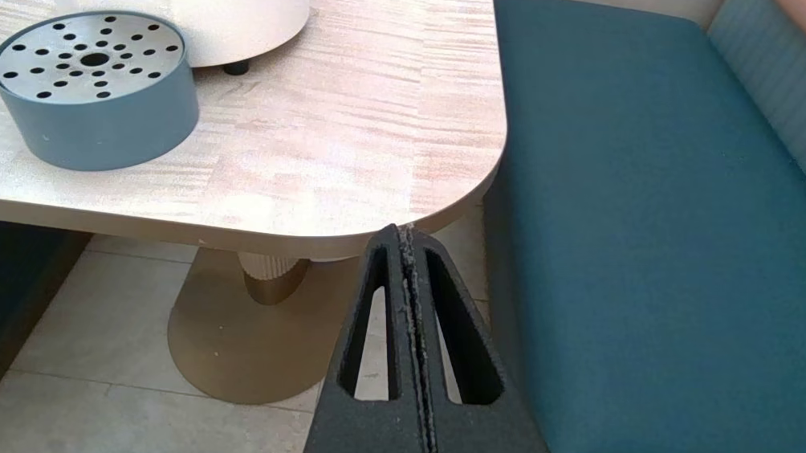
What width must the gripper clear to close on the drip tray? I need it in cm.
~11.2 centimetres

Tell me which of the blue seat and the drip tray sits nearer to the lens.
The drip tray

